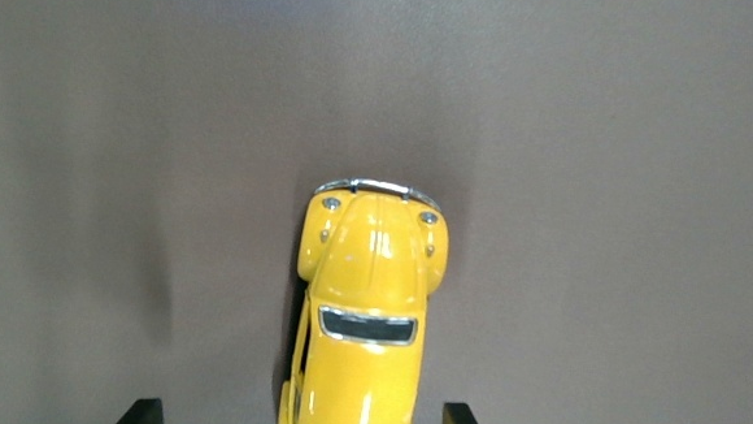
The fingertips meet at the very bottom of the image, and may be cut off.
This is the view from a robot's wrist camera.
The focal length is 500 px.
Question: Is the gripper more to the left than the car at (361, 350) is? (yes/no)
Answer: Yes.

